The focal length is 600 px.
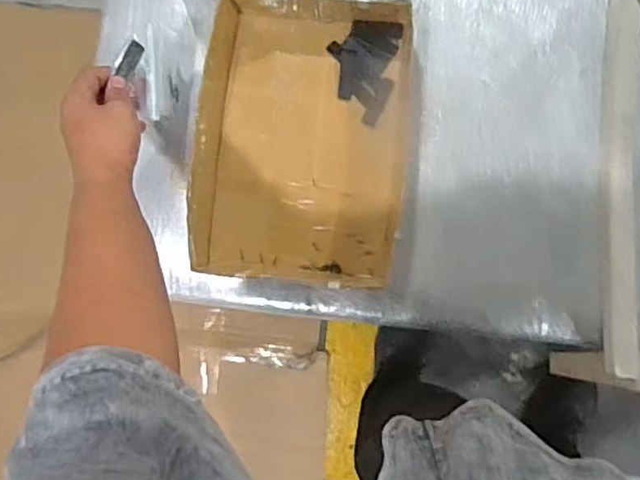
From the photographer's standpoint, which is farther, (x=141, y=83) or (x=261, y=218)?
(x=261, y=218)

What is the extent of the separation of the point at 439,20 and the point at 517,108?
0.14 meters

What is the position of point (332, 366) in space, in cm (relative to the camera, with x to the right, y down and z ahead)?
(2.8, 27.6, 141.5)

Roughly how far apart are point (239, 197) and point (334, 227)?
0.12 m

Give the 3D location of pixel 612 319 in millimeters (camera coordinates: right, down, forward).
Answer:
(316, 82, 665)

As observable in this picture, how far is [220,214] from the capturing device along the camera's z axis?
69.7cm

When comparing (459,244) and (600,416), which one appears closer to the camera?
(459,244)

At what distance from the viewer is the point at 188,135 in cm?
69.3

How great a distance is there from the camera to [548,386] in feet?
4.28

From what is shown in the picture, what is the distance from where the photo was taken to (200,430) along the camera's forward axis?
36.4 cm

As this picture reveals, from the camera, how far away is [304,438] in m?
1.41

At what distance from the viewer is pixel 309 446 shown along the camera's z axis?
1.41 meters

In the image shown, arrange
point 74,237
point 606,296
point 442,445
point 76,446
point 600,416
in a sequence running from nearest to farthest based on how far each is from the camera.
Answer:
point 76,446, point 74,237, point 442,445, point 606,296, point 600,416

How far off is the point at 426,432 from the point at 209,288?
28.7cm

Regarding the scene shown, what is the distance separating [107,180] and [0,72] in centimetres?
122.2

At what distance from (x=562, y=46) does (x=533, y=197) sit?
18.1 centimetres

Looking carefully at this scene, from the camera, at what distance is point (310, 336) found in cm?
142.6

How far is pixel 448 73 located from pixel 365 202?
0.588 ft

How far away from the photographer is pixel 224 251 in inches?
27.47

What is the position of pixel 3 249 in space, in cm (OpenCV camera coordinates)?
(-80.7, 1.5, 156.3)

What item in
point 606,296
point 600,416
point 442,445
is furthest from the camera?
point 600,416

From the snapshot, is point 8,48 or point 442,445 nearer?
point 442,445

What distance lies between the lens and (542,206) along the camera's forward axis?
2.256ft
